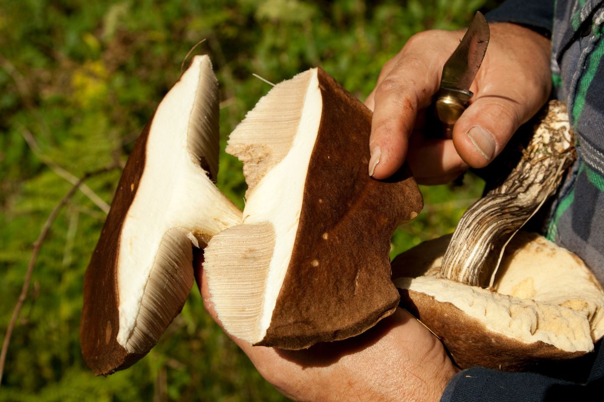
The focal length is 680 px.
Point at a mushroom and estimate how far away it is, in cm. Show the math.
Location: (157, 225)
Opposite edges: (106, 372), (210, 63)
Span in the image = sqrt((210 - 106)^2 + (372 - 63)^2) = 326 px
Physical span ≈ 15.2 cm
Distance = focal length * physical span / span in the image = 680 * 15.2 / 326 = 31.7 cm
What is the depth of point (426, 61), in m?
0.363
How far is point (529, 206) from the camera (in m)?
0.343
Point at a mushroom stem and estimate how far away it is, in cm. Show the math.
Location: (511, 196)
Opposite edges: (455, 280), (565, 106)
Span in the image = sqrt((565 - 455)^2 + (280 - 106)^2) = 206 px
Physical span ≈ 10.5 cm
Distance = focal length * physical span / span in the image = 680 * 10.5 / 206 = 34.7 cm
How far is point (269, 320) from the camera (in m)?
0.267
